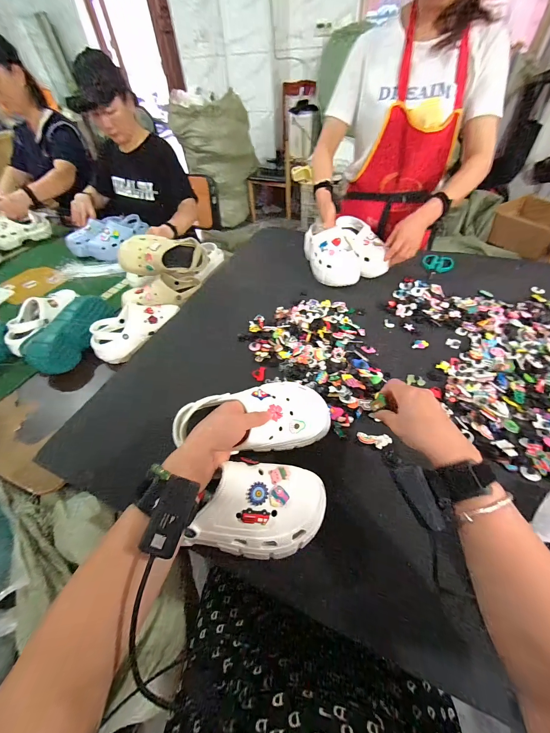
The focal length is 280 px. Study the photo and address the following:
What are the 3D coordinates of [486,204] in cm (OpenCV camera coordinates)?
(143.8, -110.1, 189.8)

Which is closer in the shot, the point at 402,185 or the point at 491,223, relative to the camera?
the point at 402,185

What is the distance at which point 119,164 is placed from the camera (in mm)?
1311

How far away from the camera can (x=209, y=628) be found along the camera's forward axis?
18.21 inches

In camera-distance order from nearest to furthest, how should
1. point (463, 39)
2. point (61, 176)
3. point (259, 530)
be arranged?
point (259, 530) < point (463, 39) < point (61, 176)

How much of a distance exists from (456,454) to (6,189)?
205.4cm

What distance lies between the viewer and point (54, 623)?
247 millimetres

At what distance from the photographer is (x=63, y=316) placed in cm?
72.5

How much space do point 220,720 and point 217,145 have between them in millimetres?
2780

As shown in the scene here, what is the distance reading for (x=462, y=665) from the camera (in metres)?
0.323

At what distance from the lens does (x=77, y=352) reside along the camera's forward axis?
774 mm

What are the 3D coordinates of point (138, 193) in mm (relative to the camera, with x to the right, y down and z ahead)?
(-578, -731, 1180)

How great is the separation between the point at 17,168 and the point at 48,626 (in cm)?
194.2

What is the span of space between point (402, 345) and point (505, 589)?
453mm

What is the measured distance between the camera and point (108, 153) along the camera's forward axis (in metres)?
1.295

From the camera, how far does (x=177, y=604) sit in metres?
0.537

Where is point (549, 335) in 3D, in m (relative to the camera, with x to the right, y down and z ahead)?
(0.589, -0.067, 0.599)

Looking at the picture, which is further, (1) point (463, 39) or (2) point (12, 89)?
(2) point (12, 89)

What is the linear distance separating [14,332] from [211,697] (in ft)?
2.908

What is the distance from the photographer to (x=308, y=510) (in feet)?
1.168

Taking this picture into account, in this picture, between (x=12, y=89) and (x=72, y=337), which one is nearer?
(x=72, y=337)

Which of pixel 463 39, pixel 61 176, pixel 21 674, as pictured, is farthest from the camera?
pixel 61 176

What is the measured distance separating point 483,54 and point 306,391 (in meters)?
0.882
